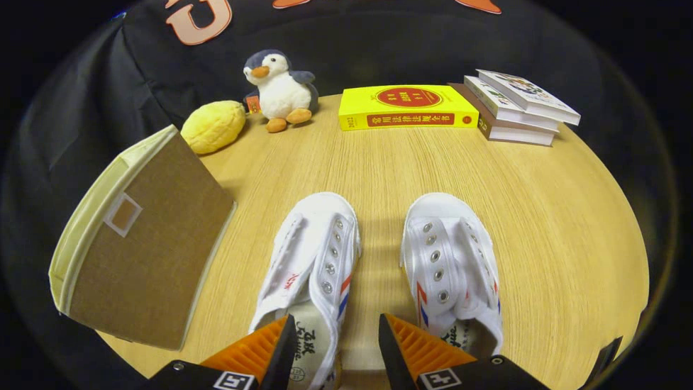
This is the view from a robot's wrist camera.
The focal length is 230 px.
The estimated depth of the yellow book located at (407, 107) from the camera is thirty-nine centimetres.
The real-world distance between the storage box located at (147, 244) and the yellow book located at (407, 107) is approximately forty-five centimetres.
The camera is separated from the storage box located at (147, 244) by seventeen centimetres.
